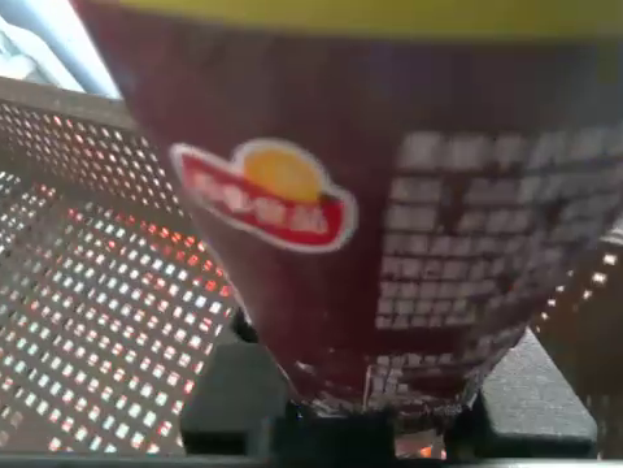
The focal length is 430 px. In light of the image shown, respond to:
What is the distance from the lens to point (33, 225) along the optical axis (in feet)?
1.086

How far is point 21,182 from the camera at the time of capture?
360 mm

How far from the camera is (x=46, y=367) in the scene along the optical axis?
0.266 m

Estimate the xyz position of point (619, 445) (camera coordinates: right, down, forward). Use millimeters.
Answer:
(121, 83, 159)

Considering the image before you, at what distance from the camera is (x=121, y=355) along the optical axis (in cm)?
25.7

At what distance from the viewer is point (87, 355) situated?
263mm

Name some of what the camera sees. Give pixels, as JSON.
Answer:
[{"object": "can", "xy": [365, 222]}]

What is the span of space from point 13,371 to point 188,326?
0.389ft

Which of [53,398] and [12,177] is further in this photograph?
[12,177]

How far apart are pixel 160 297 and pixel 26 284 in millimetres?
110

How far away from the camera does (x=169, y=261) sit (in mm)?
284

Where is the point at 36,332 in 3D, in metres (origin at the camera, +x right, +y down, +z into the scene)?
(-0.179, 0.064, 0.280)

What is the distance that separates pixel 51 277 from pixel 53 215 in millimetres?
57

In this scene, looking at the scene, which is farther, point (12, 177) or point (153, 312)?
point (12, 177)

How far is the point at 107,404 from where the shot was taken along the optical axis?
0.244 meters

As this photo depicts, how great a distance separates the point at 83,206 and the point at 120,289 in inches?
3.50

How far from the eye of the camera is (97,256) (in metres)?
0.300
